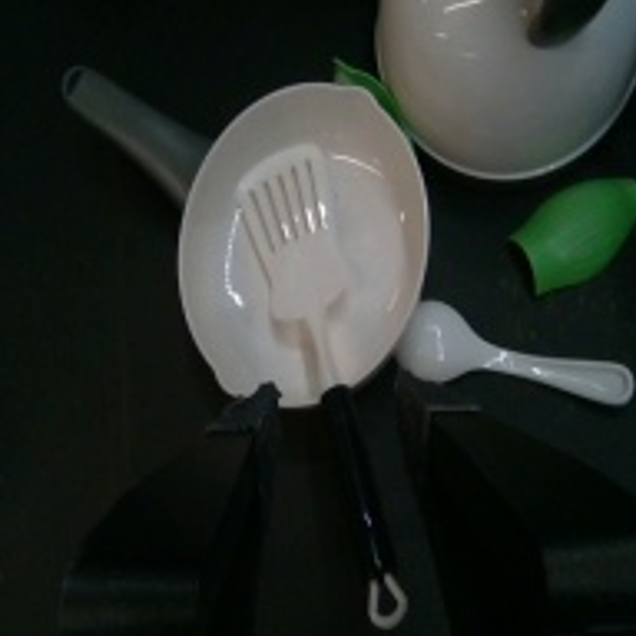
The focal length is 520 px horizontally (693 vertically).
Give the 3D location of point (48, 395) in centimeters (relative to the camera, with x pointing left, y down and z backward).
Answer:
(15.2, 3.3, -28.9)

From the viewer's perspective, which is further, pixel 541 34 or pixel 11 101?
pixel 11 101

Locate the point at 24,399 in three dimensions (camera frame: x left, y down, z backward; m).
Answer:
(0.167, 0.035, -0.292)

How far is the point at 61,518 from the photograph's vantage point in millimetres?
271

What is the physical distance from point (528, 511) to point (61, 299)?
289mm

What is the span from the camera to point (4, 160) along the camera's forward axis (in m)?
0.335

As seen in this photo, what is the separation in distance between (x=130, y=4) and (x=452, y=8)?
8.89 inches

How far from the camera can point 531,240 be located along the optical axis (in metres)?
0.244

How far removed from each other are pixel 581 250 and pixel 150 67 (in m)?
0.260

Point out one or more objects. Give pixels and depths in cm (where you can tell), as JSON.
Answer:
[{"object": "white kettle", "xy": [518, 34], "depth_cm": 20.7}, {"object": "black handle", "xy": [372, 515]}, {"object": "white spoon", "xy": [442, 342], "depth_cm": 24.0}, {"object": "pan", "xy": [213, 183]}, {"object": "grey handle", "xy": [124, 117], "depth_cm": 28.6}, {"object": "spatula", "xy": [299, 243]}]

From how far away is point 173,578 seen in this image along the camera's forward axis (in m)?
0.072

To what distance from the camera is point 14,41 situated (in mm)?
357

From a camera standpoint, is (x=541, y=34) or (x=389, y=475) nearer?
(x=541, y=34)

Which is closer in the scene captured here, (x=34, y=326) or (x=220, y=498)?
(x=220, y=498)

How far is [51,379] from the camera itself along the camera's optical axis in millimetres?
291

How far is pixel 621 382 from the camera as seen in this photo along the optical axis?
230 mm

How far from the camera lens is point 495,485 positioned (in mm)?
87

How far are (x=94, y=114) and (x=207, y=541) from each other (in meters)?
0.264
